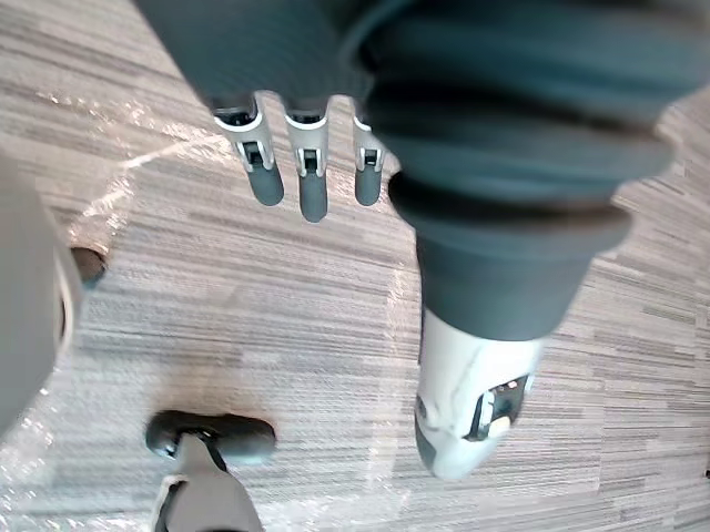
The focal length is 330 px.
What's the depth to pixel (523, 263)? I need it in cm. 7.2
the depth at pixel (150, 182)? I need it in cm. 50.7
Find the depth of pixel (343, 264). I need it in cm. 60.9
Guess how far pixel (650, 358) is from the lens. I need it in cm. 98.2
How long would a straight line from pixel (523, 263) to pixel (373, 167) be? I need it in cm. 10.4
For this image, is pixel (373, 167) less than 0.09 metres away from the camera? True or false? false
